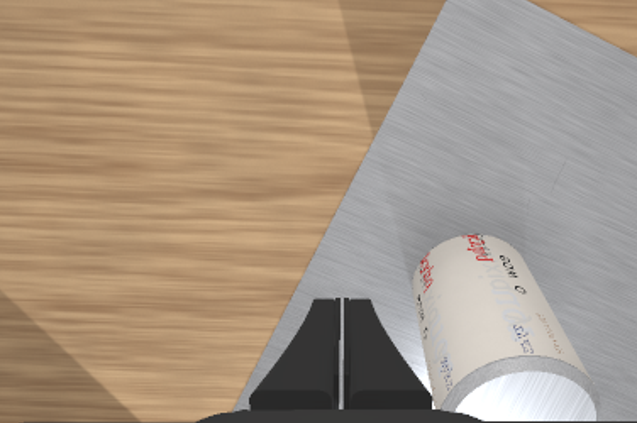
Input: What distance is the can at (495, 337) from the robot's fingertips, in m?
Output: Approximately 0.122 m.
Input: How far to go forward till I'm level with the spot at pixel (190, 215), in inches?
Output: Approximately 6.4 in.
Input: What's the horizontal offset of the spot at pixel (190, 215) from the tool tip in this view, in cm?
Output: Left by 9.4 cm.
